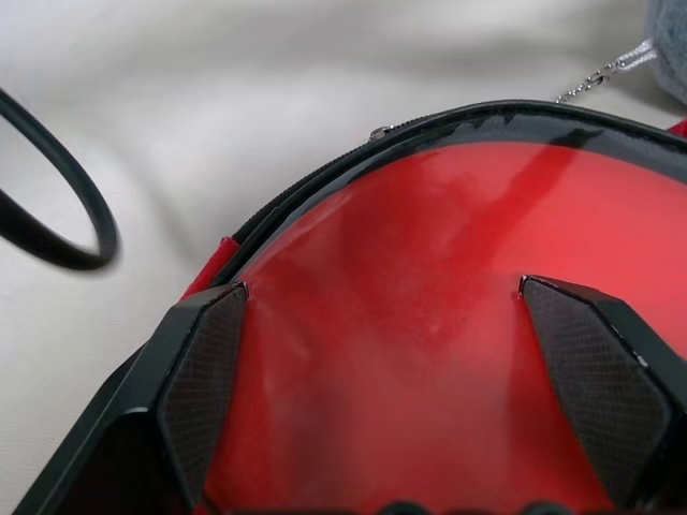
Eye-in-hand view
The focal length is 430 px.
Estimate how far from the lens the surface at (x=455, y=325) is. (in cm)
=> 10.0 cm
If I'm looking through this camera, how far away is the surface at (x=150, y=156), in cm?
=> 16.9 cm
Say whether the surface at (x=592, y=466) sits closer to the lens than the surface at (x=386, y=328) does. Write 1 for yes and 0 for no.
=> 1
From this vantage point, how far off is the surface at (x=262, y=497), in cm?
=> 8.3 cm
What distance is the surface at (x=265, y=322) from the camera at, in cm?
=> 10.0 cm
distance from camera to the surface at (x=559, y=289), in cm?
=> 8.7 cm
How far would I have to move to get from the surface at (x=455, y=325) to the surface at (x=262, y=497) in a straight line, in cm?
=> 5.6 cm
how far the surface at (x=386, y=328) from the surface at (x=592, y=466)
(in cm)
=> 4.7 cm
